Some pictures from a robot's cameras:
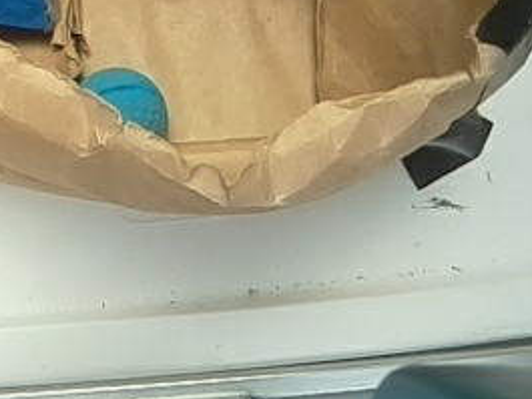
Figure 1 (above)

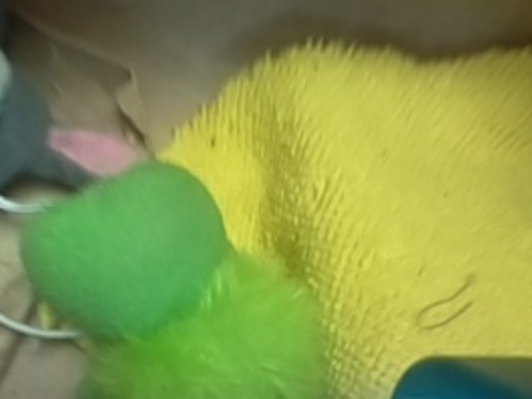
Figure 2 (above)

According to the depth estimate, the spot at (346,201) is 0.13 metres from the camera.
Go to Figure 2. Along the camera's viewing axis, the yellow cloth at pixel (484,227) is 0.13 metres out.
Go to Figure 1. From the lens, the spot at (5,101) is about 0.16 metres away.
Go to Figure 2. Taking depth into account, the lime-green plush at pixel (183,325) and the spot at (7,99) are 0.05 metres apart.
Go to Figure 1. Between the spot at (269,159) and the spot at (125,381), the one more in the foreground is the spot at (269,159).
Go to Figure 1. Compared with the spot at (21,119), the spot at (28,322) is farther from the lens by 0.11 metres.
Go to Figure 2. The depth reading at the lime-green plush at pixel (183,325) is 0.11 metres.
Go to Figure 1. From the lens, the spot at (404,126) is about 0.18 metres away.
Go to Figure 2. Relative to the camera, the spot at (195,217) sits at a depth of 0.12 metres.
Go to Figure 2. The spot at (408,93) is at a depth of 0.15 metres.
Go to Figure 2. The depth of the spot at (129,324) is 0.11 metres.
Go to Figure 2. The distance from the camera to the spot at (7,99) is 0.12 metres.
